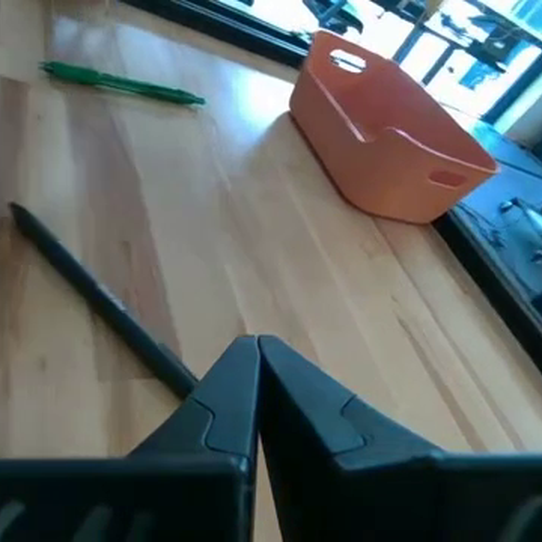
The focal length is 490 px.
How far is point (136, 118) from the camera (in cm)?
36.7
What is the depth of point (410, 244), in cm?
43.6
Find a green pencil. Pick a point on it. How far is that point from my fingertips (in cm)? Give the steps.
Where the fingertips would meet: pixel (262, 356), depth: about 10.9 cm
Green pencil: pixel (125, 83), depth: about 38.3 cm
Forward = object depth - fingertip depth = 38.3 - 10.9 = 27.4 cm
Right of the fingertips: about -8.1 cm
Down from the fingertips: about -16.7 cm
Distance = sqrt(forward^2 + right^2 + down^2) = sqrt(27.4^2 + (-8.1)^2 + (-16.7)^2) = 33.1 cm
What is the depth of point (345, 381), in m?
0.277
